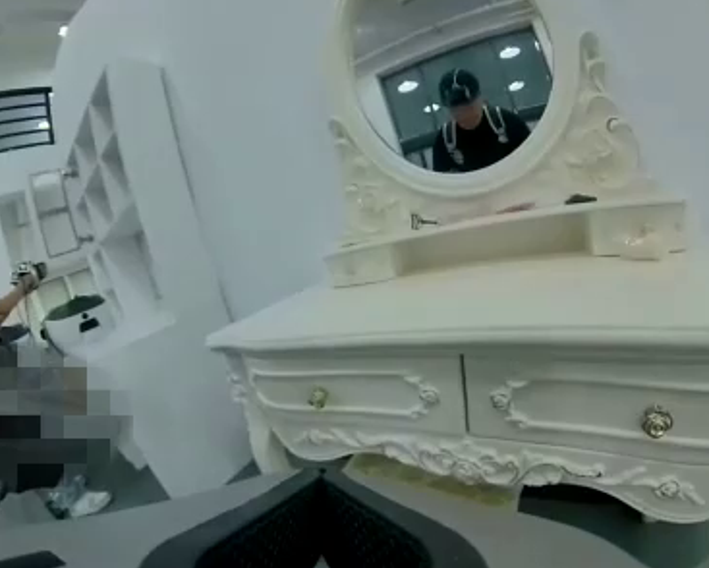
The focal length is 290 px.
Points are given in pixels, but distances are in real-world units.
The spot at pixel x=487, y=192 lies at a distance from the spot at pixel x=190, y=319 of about 1095 millimeters.
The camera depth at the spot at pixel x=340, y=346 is 367 millimeters.
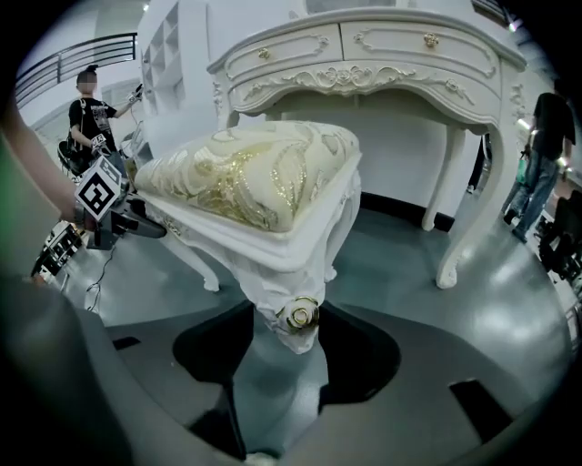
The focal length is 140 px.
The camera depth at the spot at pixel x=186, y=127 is 676 millimeters.
